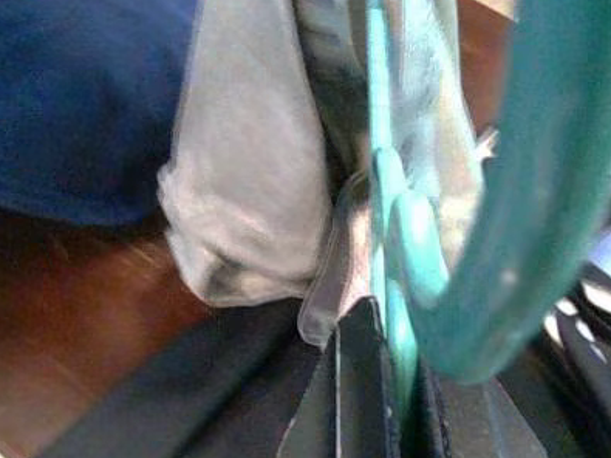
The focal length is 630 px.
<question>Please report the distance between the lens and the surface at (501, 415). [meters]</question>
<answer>0.074 m</answer>
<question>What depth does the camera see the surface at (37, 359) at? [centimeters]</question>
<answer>32.0 cm</answer>
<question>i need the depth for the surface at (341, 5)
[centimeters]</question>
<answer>18.3 cm</answer>
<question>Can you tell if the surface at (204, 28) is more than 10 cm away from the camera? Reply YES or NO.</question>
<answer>YES</answer>
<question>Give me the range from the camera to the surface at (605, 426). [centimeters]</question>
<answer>33.0 cm</answer>
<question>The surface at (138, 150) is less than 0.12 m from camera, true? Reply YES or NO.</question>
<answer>NO</answer>
